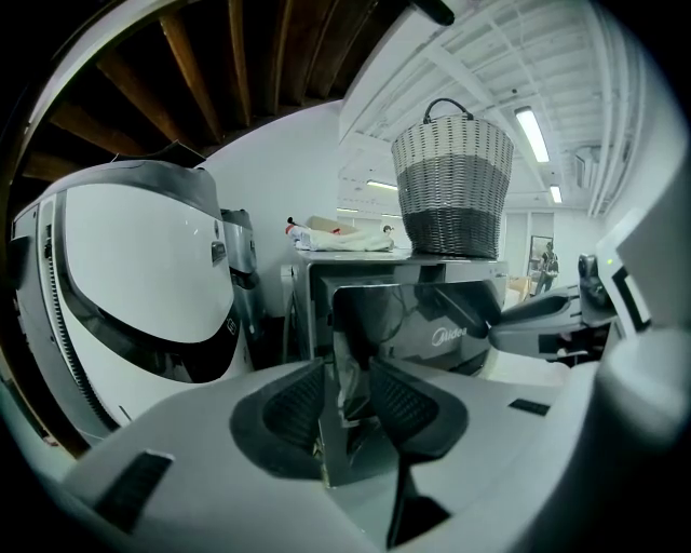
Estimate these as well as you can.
Prompt: Looking at this photo, what's the depth of the surface at (412,184) (cm)? Roughly is fine.
Response: About 45 centimetres.

Prompt: What depth would a depth sensor at the camera report for the panel at pixel (421,314) (cm)? Roughly is fine.
Response: Maybe 13 centimetres.

Prompt: How far from the panel at pixel (421,314) is the surface at (338,259) (cm)? Roughly is fine.
Response: About 11 centimetres.

Prompt: How far is the surface at (479,295) from me, looking through this camera (cm)? Roughly is fine.
Response: 14 centimetres, roughly.

Prompt: How much distance separates the camera from the surface at (338,259) (cm)? Roughly is fine.
Response: About 19 centimetres from the camera.

Prompt: Report the depth value at the surface at (302,147). Report lengths in cm. Roughly is fine.
Response: It's roughly 133 centimetres from the lens.

Prompt: Camera distance of the surface at (203,233) (cm)? Roughly is fine.
Response: Approximately 30 centimetres.

